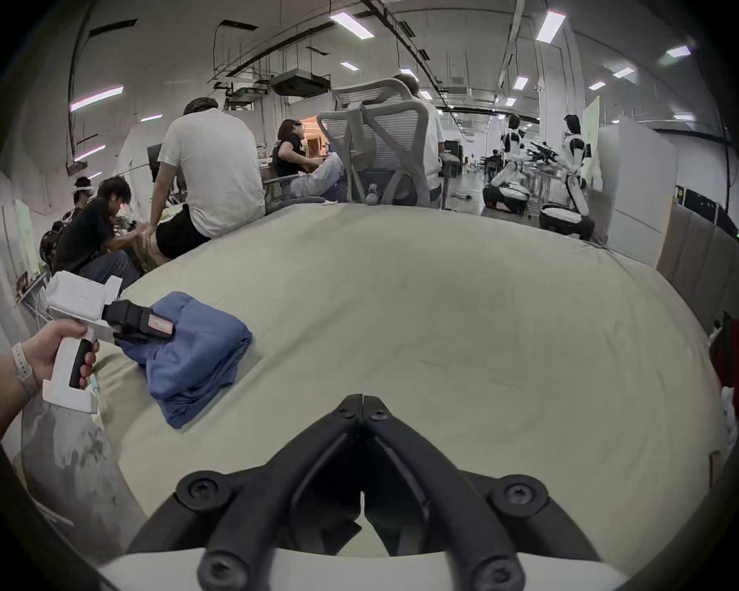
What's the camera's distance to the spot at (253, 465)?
15.9 centimetres.
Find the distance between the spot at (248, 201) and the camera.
92.4 centimetres.
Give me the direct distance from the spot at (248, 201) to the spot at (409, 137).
77.9 centimetres.
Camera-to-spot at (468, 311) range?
34.5 centimetres.
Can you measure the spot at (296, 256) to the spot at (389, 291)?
28.7 centimetres.
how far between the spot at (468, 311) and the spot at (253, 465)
35.5 centimetres.
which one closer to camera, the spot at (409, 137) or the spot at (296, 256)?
The spot at (296, 256).
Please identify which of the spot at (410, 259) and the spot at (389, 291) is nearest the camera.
The spot at (389, 291).
